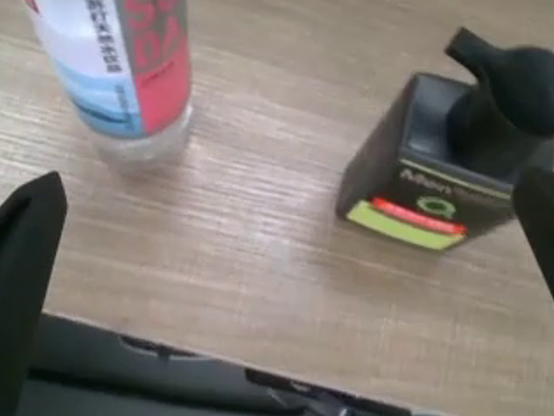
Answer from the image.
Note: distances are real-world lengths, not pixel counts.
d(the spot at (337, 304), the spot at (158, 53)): 16.5 cm.
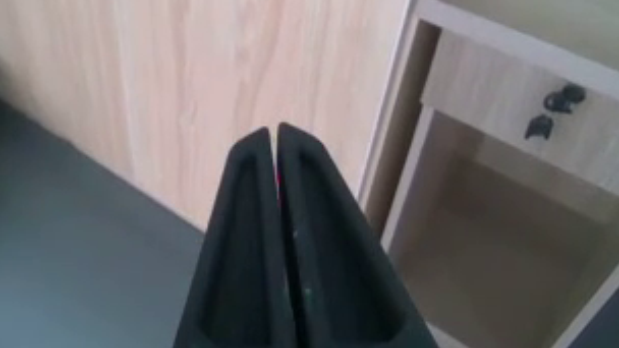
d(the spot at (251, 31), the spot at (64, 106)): 50.6 cm.
